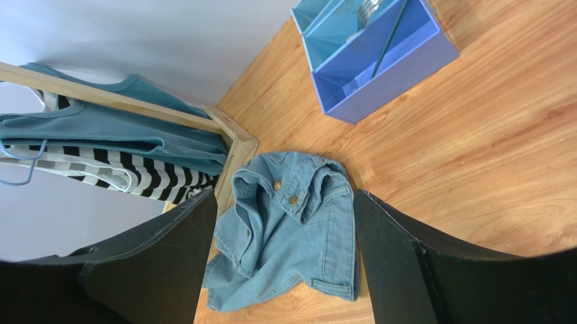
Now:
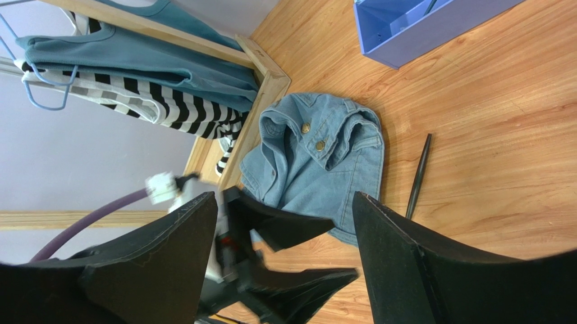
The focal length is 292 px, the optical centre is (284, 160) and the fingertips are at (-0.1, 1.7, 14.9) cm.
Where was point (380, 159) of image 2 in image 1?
[351, 206]
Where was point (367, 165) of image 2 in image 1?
[340, 214]
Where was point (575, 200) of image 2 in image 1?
[522, 222]
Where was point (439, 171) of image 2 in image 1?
[406, 211]
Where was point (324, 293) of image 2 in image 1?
out of view
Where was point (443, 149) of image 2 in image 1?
[406, 190]
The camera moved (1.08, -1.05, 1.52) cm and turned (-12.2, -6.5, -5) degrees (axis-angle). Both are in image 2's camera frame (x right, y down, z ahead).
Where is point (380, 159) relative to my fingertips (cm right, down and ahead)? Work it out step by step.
In image 1: (351, 206)
Lens distortion: small
Corrected for the turn = (351, 206) rotated by (12.2, 6.5, 5) degrees = (384, 151)
Parallax in y = 151 - 159 = -8 px, too small to triangulate
Depth: about 38.3 cm
Right of the camera = (x - centre x) * depth / focal length = (380 - 284) * 38.3 / 292 = 12.6 cm
Down from the camera = (y - centre y) * depth / focal length = (159 - 160) * 38.3 / 292 = -0.1 cm
Offset = (right, down, depth) - fingertips = (12.6, -0.1, 38.3) - (-0.1, 1.7, 14.9) = (12.7, -1.8, 23.4) cm
Between the fingers? no
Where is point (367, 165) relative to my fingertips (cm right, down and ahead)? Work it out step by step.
In image 1: (340, 214)
Lens distortion: small
Corrected for the turn = (340, 214) rotated by (12.2, 6.5, 5) degrees = (372, 158)
Parallax in y = 158 - 165 = -7 px, too small to triangulate
Depth: about 39.0 cm
Right of the camera = (x - centre x) * depth / focal length = (367 - 284) * 39.0 / 292 = 11.1 cm
Down from the camera = (y - centre y) * depth / focal length = (165 - 160) * 39.0 / 292 = 0.7 cm
Offset = (right, down, depth) - fingertips = (11.1, 0.7, 39.0) - (-0.1, 1.7, 14.9) = (11.2, -1.0, 24.1) cm
Between the fingers? no
